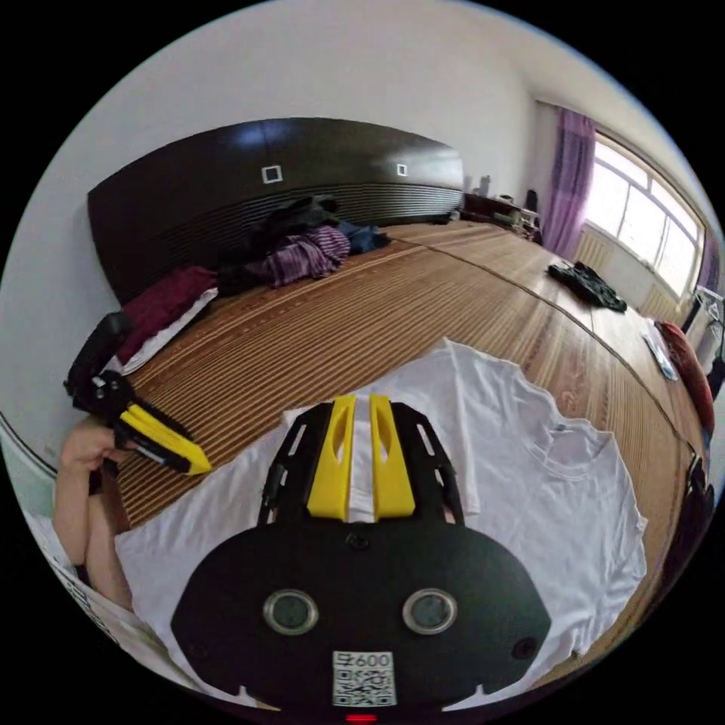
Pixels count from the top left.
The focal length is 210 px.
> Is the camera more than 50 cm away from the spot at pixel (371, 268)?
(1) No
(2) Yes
(2)
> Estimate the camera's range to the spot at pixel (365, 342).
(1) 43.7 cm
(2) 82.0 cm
(1)
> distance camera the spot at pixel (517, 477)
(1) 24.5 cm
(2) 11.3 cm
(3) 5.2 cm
(1)
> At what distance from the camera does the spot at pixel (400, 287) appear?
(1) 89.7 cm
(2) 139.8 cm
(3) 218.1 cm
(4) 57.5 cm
(4)
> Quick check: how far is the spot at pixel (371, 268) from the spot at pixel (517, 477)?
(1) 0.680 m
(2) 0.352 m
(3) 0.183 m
(1)
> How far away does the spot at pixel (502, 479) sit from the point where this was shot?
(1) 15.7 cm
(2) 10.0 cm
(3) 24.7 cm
(3)
